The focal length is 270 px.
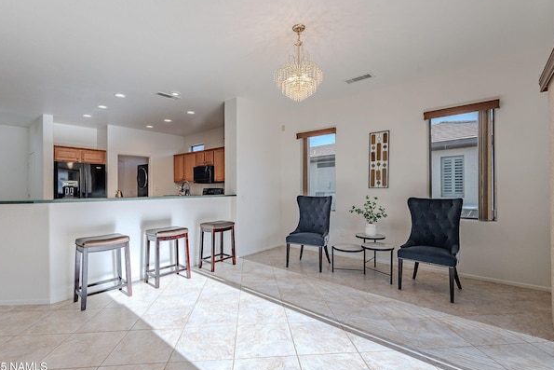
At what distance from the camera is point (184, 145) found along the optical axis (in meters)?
7.57

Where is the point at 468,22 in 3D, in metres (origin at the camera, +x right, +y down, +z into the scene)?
(1.77, -1.49, 2.53)

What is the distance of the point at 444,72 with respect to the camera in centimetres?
363

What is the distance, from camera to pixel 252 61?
10.5ft

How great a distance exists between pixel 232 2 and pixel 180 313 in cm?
273

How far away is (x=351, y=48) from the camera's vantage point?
2944mm

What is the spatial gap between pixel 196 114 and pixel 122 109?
1.34m

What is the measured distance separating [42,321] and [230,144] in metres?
3.18

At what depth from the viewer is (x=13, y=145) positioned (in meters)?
5.86

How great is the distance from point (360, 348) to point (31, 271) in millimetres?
3192

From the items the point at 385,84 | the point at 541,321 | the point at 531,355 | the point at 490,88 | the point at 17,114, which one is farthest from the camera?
the point at 17,114

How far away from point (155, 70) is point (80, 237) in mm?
2169

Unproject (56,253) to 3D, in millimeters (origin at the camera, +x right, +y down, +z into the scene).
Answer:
(-2293, 706, 2724)

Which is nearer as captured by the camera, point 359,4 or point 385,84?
point 359,4

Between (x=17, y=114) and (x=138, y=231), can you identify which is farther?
(x=17, y=114)

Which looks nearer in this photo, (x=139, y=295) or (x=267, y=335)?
(x=267, y=335)

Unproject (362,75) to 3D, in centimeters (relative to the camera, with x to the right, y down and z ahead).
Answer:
(115, -149, 367)

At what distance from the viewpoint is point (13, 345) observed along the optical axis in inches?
77.1

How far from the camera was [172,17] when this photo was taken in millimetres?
2325

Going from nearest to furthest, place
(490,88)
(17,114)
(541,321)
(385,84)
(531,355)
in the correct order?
(531,355), (541,321), (490,88), (385,84), (17,114)

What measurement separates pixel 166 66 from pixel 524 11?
11.8 ft

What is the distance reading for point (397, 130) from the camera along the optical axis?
13.3 ft

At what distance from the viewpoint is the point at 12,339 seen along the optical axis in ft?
6.66
